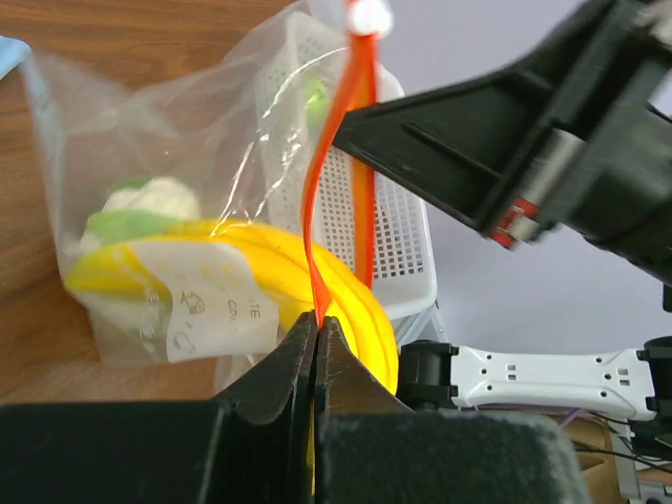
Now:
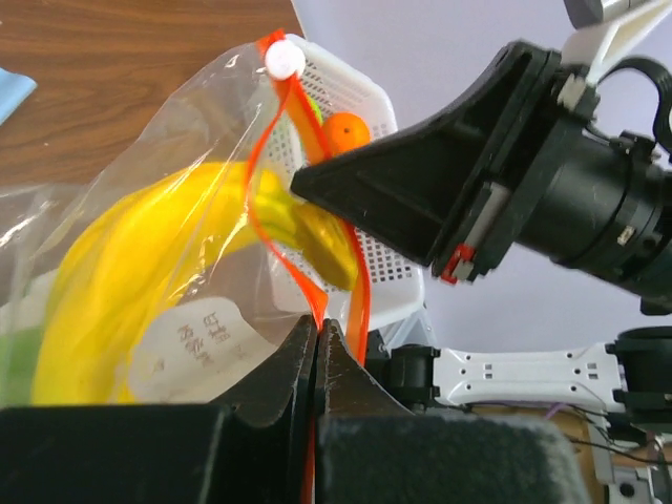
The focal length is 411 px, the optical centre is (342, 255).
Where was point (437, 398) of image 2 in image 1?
[454, 398]
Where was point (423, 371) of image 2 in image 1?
[439, 369]
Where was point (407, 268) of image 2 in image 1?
[419, 262]
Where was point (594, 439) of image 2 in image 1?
[617, 449]
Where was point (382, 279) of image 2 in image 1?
[393, 274]
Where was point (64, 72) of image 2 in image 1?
[62, 42]
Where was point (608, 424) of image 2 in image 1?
[632, 434]
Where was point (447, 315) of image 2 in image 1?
[461, 315]
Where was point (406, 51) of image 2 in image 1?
[420, 40]
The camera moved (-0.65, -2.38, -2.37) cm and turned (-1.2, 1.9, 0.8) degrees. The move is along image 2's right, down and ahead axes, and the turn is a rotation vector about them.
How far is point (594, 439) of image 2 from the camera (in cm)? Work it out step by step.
Match in image 1: (617, 449)
Lens distortion: small
Without the rotation = (617, 449) rotated by (1.2, -1.9, -0.8) degrees = (598, 431)
Shift in y = 431 − 439 = -8 px, too small to triangulate
Estimated depth ≈ 75.1 cm
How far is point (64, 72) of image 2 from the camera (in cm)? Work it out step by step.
Match in image 1: (62, 42)
Lens distortion: small
Without the rotation = (62, 42) rotated by (1.2, -1.9, -0.8) degrees = (35, 30)
Shift in y = 30 − 72 = -42 px
Pixels from centre = 30 − 255 = -225 px
Depth = (focal length × move down − pixels from centre × move ahead) / shift = (411 × (-2.38) − (-225) × (-2.37)) / (-42) = (-978.18 − 533.25) / (-42) = -1511.43 / (-42) = 36.0 cm
